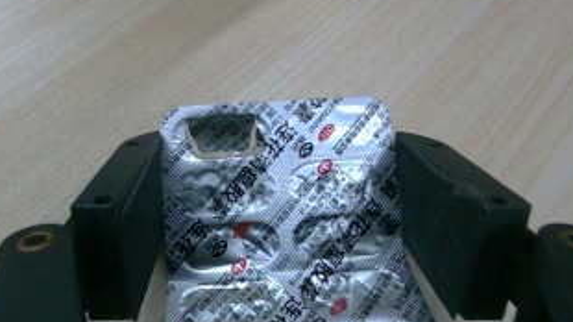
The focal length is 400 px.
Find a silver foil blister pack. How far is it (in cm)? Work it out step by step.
Location: (291, 284)
Opposite edges: (164, 231), (397, 226)
Size in the image = sqrt((397 - 164)^2 + (231 - 226)^2) = 233 px
Real size ≈ 5.1 cm
Depth = focal length * real size / size in the image = 400 * 5.1 / 233 = 8.8 cm
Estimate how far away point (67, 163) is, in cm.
11.3
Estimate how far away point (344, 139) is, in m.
0.09
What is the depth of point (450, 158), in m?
0.08
